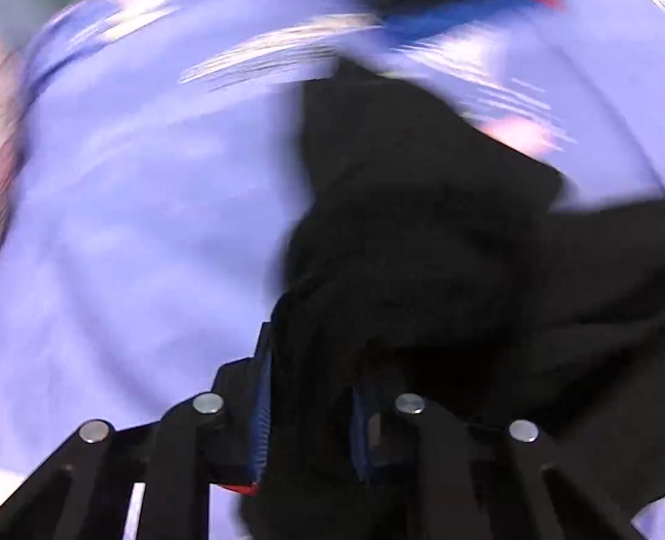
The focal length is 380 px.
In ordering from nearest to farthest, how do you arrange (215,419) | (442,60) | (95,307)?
(215,419) → (95,307) → (442,60)

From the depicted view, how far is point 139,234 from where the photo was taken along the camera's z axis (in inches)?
10.37

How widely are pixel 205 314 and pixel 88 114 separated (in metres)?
0.282

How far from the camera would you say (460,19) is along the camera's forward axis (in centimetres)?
26.6

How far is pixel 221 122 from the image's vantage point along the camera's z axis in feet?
0.931

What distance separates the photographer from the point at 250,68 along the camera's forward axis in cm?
29.5

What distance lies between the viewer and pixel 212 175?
0.886ft

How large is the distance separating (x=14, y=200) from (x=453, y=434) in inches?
18.40

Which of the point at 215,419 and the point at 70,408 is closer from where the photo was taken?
the point at 215,419

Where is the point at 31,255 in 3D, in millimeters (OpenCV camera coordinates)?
(-286, -7, 275)

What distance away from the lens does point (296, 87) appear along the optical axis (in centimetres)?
27.9

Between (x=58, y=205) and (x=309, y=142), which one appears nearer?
(x=309, y=142)

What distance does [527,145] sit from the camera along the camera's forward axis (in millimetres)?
241

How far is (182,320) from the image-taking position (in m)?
0.232

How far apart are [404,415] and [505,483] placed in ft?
0.090

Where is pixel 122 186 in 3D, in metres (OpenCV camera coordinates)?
(-0.181, -0.070, 0.283)

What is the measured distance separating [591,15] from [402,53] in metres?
0.256

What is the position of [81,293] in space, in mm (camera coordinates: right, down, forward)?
(-200, 23, 253)

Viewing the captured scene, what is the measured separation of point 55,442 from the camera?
0.668 ft

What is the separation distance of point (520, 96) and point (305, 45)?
0.635ft

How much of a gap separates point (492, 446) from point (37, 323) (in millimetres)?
339

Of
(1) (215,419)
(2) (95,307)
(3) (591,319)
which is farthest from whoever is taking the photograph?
(2) (95,307)

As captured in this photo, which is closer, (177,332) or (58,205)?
(177,332)
